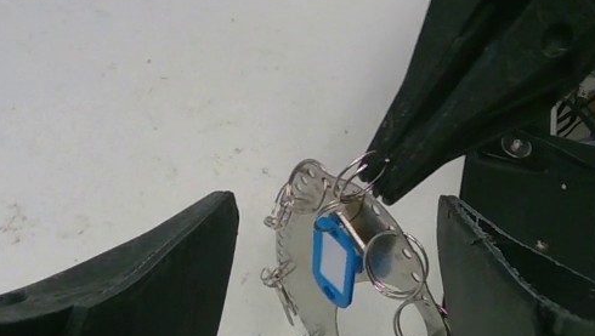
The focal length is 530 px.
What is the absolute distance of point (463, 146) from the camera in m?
0.179

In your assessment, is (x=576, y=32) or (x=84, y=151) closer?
(x=576, y=32)

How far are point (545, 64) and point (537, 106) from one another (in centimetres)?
4.4

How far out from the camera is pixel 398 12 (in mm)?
617

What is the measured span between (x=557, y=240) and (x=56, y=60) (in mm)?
517

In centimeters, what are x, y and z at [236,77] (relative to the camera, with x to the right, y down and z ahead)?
(-6.2, -9.4, 55.0)

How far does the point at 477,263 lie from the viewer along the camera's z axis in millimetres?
94

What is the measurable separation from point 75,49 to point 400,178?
0.489m

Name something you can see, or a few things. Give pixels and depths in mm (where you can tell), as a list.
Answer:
- keyring [293,199]
- blue-capped key [334,260]: 194 mm

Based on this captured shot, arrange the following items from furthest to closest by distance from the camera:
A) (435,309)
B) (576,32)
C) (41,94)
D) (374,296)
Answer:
(41,94) → (374,296) → (435,309) → (576,32)

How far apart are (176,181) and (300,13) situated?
259 millimetres

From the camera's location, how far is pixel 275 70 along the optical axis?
1.824 feet

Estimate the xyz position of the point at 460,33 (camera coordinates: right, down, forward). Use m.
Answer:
(0.050, -0.041, 0.155)

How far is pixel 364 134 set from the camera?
0.510 metres

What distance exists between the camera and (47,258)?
0.434 meters

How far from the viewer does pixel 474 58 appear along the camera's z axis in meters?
0.167

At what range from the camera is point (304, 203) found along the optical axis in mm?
206

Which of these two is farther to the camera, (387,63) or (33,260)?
(387,63)
